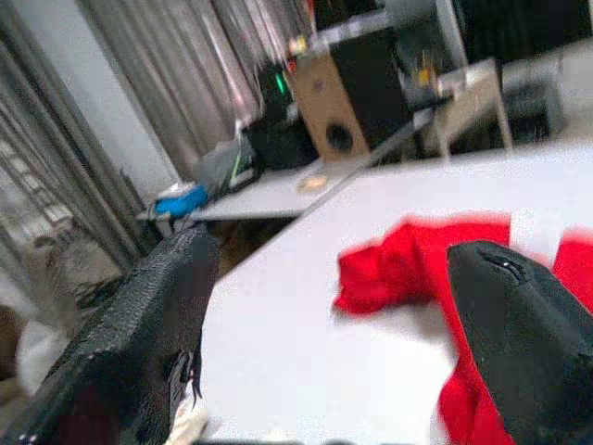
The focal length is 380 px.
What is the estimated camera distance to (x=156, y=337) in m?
0.064

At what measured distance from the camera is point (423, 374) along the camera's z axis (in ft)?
1.230

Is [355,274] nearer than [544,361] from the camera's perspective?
No

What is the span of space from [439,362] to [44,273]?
1234 mm

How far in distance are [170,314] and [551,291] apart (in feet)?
0.229

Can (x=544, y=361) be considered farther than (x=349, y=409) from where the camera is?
No

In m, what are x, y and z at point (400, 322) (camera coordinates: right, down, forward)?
(0.121, 0.120, 0.456)

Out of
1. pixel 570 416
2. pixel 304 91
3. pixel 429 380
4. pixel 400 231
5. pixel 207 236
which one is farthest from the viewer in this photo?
pixel 304 91

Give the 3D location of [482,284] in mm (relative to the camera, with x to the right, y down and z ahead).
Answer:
(40, 13, 82)

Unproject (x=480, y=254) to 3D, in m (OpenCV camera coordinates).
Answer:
(0.040, 0.007, 0.084)

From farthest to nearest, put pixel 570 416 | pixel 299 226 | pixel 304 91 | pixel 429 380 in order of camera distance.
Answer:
pixel 304 91 > pixel 299 226 > pixel 429 380 > pixel 570 416

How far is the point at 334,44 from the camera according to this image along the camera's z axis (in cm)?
103.2

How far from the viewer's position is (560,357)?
6.0 centimetres

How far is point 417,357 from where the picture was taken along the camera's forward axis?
39.8 centimetres

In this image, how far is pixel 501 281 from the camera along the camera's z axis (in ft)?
0.245

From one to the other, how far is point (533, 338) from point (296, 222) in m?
0.854

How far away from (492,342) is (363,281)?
0.436 metres

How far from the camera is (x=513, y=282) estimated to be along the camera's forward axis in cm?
7.2

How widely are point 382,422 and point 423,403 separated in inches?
1.67

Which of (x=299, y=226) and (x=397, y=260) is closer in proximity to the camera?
(x=397, y=260)

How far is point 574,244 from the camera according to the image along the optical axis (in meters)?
0.382

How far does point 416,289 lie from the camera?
18.12 inches
